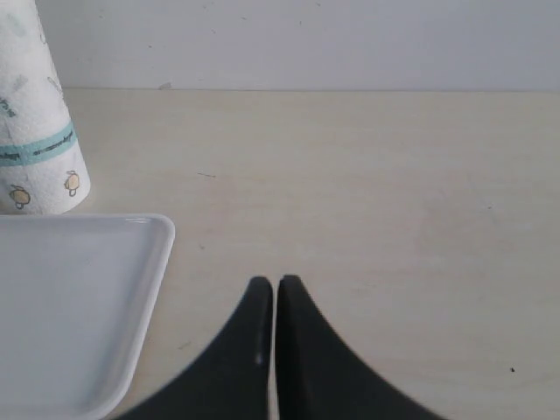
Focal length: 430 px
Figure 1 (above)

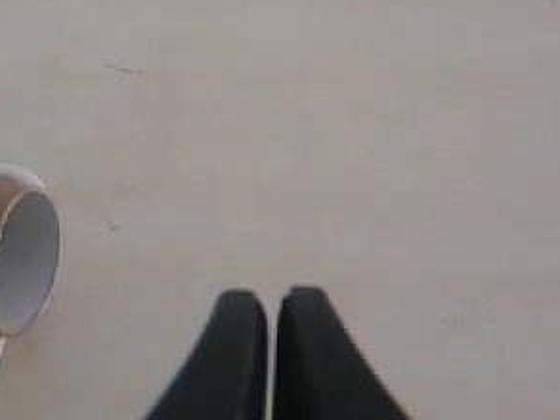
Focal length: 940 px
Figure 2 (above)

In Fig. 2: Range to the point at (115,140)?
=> 43.0 centimeters
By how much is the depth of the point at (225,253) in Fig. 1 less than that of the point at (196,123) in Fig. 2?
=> 6.2 centimeters
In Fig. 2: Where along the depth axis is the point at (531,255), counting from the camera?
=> 37.1 centimeters
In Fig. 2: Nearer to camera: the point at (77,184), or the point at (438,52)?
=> the point at (77,184)
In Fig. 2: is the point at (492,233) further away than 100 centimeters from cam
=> no
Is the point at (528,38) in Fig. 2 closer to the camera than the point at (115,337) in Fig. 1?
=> no
